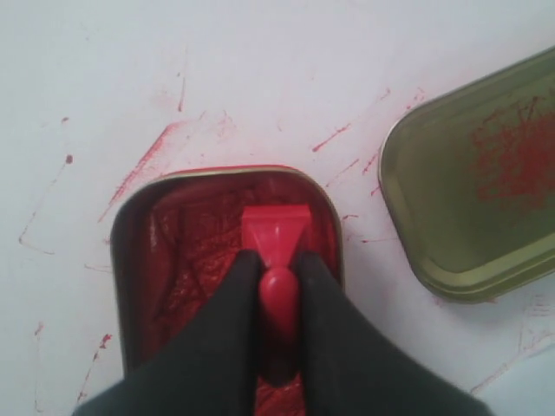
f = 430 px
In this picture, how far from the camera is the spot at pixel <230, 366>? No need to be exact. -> 7 centimeters or so.
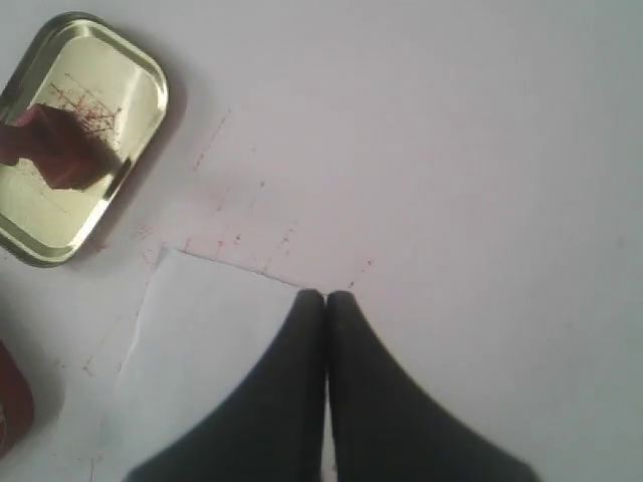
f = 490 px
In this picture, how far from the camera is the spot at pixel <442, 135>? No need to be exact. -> 25 centimeters or so.
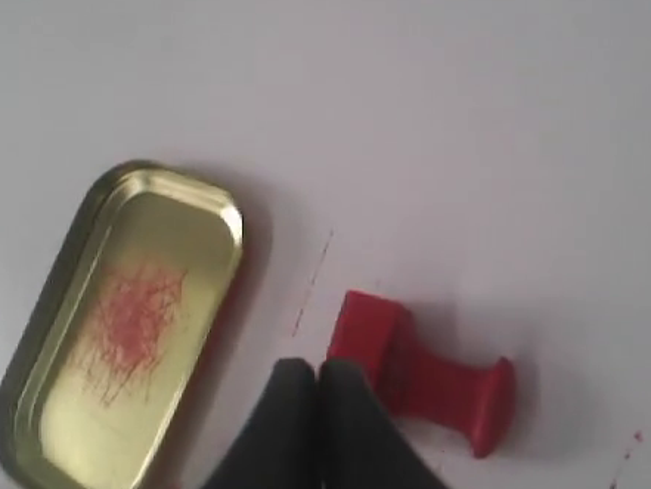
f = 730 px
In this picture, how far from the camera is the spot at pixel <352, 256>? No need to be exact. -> 24 centimeters or so.
